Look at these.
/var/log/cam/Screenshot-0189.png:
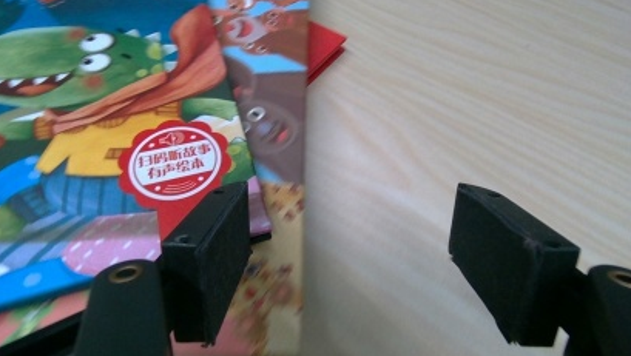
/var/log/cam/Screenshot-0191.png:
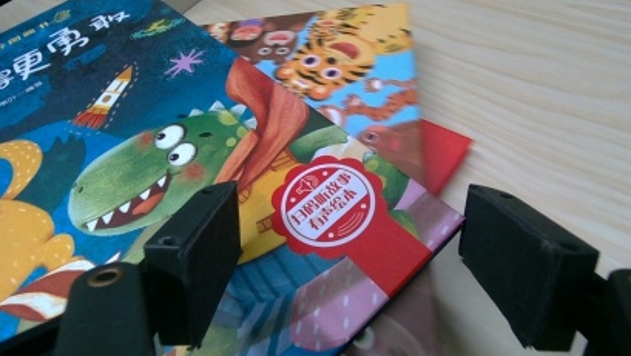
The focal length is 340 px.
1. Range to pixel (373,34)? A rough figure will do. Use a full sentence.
The camera's distance to pixel (373,34) comes out to 17 cm.
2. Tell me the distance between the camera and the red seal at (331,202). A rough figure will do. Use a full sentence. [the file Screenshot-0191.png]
From the lens, the red seal at (331,202) is about 9 cm away.
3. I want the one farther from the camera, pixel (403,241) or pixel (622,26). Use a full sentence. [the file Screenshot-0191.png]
Of pixel (403,241) and pixel (622,26), the camera is farther from pixel (622,26).
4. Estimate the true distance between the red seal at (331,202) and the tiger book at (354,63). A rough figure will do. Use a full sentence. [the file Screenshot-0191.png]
The distance from the red seal at (331,202) to the tiger book at (354,63) is 9 cm.
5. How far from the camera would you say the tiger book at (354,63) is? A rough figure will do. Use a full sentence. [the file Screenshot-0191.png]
The camera's distance to the tiger book at (354,63) comes out to 16 cm.
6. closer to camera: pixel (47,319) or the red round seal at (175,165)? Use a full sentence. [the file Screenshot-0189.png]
In the comparison between pixel (47,319) and the red round seal at (175,165), the closer to the camera is pixel (47,319).
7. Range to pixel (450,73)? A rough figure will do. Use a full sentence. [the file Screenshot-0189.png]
Seen from the camera, pixel (450,73) lies at a depth of 21 cm.
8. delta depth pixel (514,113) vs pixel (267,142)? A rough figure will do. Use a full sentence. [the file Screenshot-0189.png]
The depth offset of pixel (514,113) relative to pixel (267,142) is 6 cm.
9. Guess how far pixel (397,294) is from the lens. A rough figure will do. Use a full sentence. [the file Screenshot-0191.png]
Seen from the camera, pixel (397,294) lies at a depth of 9 cm.
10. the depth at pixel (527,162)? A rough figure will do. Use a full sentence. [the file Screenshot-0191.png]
Looking through the camera, pixel (527,162) is about 14 cm away.
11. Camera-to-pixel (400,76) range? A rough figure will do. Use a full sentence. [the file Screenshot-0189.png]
Relative to the camera, pixel (400,76) sits at a depth of 20 cm.
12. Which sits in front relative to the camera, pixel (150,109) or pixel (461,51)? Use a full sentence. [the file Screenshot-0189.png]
Out of pixel (150,109) and pixel (461,51), closest to the camera is pixel (150,109).
